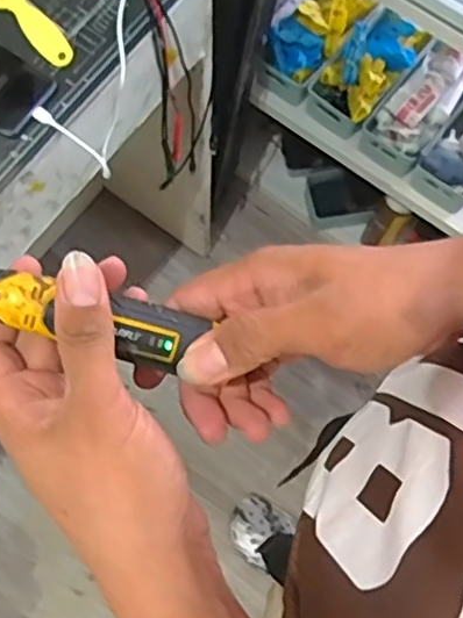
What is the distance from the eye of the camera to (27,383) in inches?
11.92

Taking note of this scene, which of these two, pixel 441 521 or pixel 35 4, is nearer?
pixel 441 521

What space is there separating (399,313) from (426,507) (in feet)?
0.258

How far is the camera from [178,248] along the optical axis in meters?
1.449

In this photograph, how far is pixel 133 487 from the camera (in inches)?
10.65

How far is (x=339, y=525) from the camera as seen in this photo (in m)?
0.323

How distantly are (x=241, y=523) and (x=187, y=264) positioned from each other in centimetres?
52.6

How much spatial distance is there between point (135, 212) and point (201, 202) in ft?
0.867

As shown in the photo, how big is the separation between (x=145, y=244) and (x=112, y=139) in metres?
0.690

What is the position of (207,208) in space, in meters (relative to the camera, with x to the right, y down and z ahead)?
(-0.043, -0.175, 1.227)

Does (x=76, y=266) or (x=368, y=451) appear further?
(x=368, y=451)

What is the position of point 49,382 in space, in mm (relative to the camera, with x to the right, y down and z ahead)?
(-82, 33, 310)

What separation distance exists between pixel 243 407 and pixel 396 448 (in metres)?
0.072

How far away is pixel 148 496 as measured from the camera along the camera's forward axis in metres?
0.272

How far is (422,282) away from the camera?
12.01 inches

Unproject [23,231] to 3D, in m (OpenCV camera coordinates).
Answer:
(-0.218, -0.081, 0.724)

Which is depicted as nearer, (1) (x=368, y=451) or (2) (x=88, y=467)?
(2) (x=88, y=467)

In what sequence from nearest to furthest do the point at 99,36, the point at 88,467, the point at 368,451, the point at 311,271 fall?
the point at 88,467
the point at 311,271
the point at 368,451
the point at 99,36

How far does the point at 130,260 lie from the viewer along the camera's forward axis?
1478 millimetres

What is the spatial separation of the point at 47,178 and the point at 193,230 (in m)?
0.649

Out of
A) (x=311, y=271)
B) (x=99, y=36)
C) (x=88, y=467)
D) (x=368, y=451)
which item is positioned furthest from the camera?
(x=99, y=36)

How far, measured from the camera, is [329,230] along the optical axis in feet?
4.752

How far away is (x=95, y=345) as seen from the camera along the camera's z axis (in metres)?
0.280
